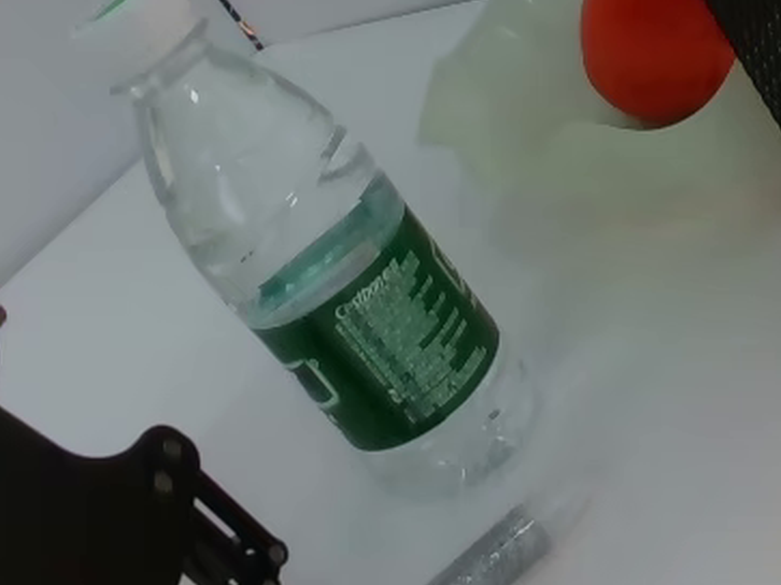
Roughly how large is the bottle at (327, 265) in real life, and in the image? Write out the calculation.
Physical size ≈ 17.7 cm
Edge pixels: (115, 0), (491, 470)
Size in the image = √((491 − 115)² + (470 − 0)²) = 602 px
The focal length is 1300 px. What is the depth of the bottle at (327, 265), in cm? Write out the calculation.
Distance = focal length × physical size ÷ size in the image = 1300 × 17.7 ÷ 602 = 38.2 cm
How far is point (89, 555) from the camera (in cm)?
28.6
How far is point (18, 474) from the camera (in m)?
0.282
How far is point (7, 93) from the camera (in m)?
0.892
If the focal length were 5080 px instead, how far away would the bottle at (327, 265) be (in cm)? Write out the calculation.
Distance = focal length × physical size ÷ size in the image = 5080 × 17.7 ÷ 602 = 149.4 cm
